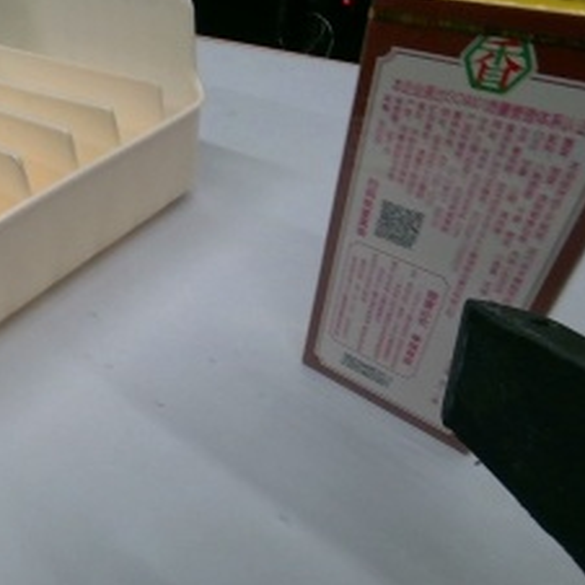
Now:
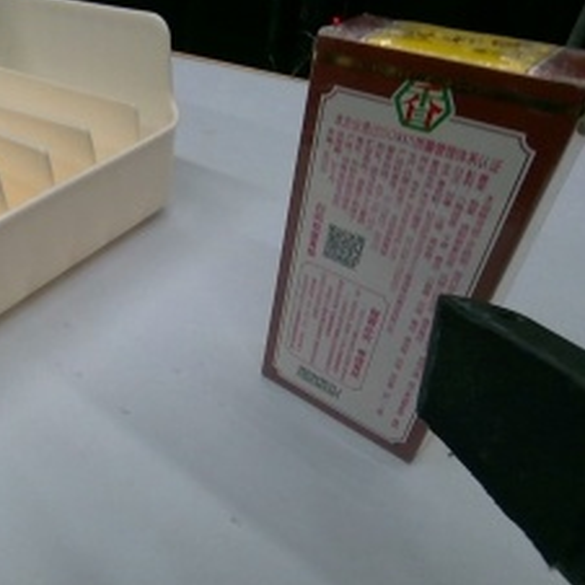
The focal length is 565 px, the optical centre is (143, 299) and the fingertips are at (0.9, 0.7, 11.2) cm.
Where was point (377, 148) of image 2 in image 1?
[441, 114]
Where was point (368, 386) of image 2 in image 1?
[423, 374]
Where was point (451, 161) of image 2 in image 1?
[530, 125]
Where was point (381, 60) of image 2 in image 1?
[450, 15]
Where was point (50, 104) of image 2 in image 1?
[70, 85]
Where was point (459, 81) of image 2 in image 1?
[542, 34]
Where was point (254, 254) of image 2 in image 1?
[286, 238]
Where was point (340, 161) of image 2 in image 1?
[397, 131]
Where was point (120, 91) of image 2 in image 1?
[142, 70]
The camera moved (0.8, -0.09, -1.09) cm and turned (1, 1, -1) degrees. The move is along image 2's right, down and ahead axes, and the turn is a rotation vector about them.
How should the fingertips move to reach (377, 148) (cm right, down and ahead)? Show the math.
Same point in image 1: (441, 114)
Lens distortion: small
With the camera's turn undone = (441, 114) rotated by (-1, -1, 1) degrees = (430, 132)
Disparity in x = 430 - 377 = 53 px
Pixels from centre = 430 - 143 = 287 px
Depth = (focal length · move right - pixels from centre · move ahead) / disparity = (565 · 0.8 - 287 · (-1.09)) / 53 = (452 - (-312.83)) / 53 = 764.83 / 53 = 14.4 cm
Right of the camera = (x - centre x) · depth / focal length = (377 - 143) · 14.4 / 565 = 6.0 cm
Down from the camera = (y - centre y) · depth / focal length = (148 - 299) · 14.4 / 565 = -3.8 cm
From the fingertips = (right, down, depth) - fingertips = (6.0, -3.8, 14.4) - (0.9, 0.7, 11.2) = (5.1, -4.5, 3.2) cm
Would closing now pinch that exact spot? no
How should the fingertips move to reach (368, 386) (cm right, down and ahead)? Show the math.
Same point in image 1: (423, 374)
Lens distortion: small
With the camera's turn undone = (423, 374) rotated by (-1, -1, 1) degrees = (410, 388)
Disparity in x = 410 - 368 = 42 px
Pixels from centre = 410 - 143 = 267 px
Depth = (focal length · move right - pixels from centre · move ahead) / disparity = (565 · 0.8 - 267 · (-1.09)) / 42 = (452 - (-291.03)) / 42 = 743.03 / 42 = 17.7 cm
Right of the camera = (x - centre x) · depth / focal length = (368 - 143) · 17.7 / 565 = 7.0 cm
Down from the camera = (y - centre y) · depth / focal length = (386 - 299) · 17.7 / 565 = 2.7 cm
From the fingertips = (right, down, depth) - fingertips = (7.0, 2.7, 17.7) - (0.9, 0.7, 11.2) = (6.1, 2.0, 6.5) cm
Would closing now pinch that exact spot? no
